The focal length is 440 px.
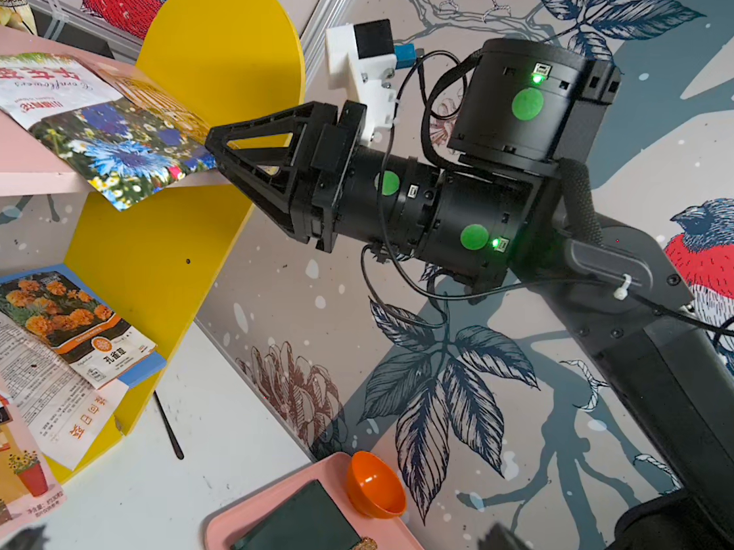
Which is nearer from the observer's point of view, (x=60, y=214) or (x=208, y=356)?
(x=60, y=214)

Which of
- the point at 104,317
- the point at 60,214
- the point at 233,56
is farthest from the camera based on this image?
the point at 60,214

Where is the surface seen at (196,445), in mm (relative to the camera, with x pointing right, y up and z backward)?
(-264, -247, -635)

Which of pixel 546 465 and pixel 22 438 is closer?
pixel 22 438

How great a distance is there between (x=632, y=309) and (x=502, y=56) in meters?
0.143

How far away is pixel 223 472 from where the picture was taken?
63.1 cm

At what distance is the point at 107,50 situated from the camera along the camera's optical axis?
471 mm

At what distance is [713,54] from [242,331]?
808 mm

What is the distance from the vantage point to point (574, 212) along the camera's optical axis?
0.877 feet

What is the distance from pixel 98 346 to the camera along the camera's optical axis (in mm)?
453

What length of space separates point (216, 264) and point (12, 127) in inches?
11.45

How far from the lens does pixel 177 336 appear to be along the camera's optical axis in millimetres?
516

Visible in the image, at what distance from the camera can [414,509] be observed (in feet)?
2.672

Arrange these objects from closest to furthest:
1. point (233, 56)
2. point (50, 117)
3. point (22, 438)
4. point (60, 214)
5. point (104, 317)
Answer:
point (50, 117), point (22, 438), point (233, 56), point (104, 317), point (60, 214)

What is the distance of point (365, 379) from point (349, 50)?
613 millimetres

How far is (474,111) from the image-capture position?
272 mm

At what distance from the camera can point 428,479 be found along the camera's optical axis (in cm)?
80.3

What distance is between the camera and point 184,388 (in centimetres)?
71.1

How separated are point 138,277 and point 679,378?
50.7 cm

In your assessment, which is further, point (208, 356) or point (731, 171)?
point (208, 356)

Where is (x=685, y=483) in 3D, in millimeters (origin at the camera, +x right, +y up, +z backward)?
(181, -117, -309)

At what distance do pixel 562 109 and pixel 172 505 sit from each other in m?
0.576

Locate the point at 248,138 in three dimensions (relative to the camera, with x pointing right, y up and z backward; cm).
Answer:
(-8.1, 8.6, -29.1)
